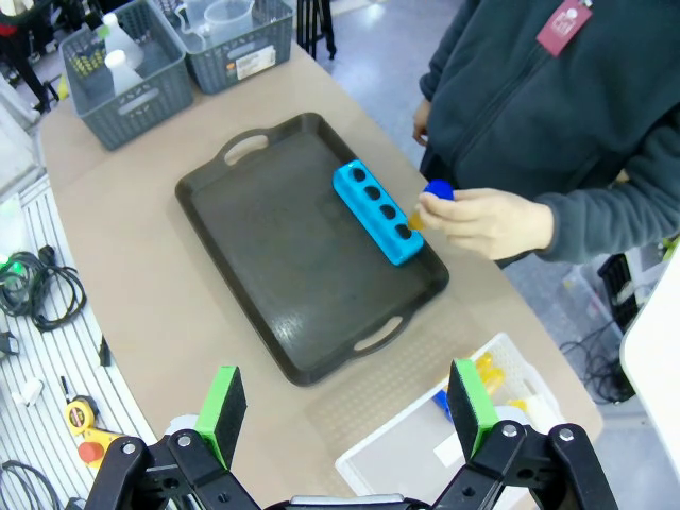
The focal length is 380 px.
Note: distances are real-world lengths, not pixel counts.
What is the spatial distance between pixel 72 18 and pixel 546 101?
2.846 meters

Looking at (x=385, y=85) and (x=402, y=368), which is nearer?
(x=402, y=368)

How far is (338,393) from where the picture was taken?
52.8cm

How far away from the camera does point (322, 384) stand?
53.1 cm

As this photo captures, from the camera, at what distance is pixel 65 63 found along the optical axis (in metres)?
0.557

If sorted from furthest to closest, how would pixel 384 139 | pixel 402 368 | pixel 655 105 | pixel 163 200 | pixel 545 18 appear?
pixel 384 139
pixel 163 200
pixel 402 368
pixel 545 18
pixel 655 105

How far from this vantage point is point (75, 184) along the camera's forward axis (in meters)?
0.610

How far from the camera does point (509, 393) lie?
524 mm

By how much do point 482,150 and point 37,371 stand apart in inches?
37.85

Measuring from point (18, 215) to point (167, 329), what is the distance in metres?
0.587

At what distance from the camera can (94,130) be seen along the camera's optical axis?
0.559m

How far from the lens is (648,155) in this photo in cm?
38.7

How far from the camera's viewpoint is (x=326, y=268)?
0.585m

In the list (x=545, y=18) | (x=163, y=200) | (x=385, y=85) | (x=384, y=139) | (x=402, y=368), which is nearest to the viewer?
(x=545, y=18)

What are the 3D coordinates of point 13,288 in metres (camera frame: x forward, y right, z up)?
(0.637, -0.732, -0.059)

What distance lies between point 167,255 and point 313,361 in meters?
0.288

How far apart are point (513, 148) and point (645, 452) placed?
6.198ft

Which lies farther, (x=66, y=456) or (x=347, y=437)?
(x=66, y=456)

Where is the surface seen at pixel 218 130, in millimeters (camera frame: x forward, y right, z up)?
(663, -227, 244)

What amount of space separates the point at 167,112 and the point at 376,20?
1.978 metres

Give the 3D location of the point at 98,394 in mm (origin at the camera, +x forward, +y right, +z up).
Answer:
(614, -470, -258)

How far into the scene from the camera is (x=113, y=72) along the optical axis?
0.561m

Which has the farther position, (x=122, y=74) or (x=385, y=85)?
(x=385, y=85)
